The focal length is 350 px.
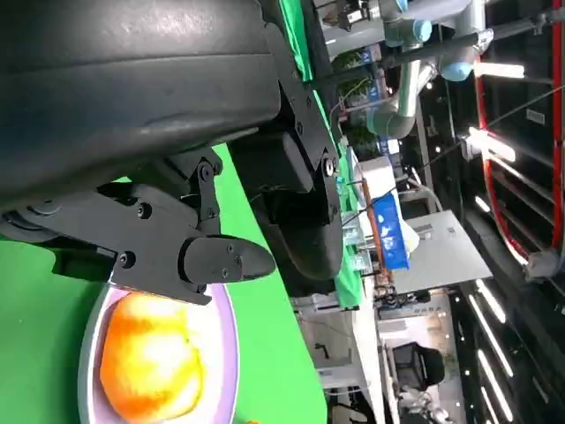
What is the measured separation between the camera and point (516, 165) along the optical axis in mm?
5024

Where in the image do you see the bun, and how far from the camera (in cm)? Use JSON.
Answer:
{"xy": [149, 361], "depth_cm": 22.1}

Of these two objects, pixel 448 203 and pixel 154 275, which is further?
pixel 448 203

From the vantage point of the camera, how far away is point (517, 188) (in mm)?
5066

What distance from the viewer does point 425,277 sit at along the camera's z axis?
134.2cm

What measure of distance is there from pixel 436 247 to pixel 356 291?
60.9 centimetres

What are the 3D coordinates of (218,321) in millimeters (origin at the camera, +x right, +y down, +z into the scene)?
(-73, 116, 369)

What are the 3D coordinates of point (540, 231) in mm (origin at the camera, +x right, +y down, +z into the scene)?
(3564, 264, 4837)

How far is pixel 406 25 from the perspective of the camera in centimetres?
132.7

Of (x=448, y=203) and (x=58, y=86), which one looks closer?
(x=58, y=86)

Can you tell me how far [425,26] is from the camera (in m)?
1.30

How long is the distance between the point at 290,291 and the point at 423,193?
16.345 ft

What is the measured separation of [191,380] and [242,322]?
22.2 cm

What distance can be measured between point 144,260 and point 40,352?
0.16 metres

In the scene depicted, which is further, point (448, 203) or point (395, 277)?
point (448, 203)

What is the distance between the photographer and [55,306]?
211 mm

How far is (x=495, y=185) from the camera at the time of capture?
5553 millimetres

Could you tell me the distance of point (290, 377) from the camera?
1.937 ft
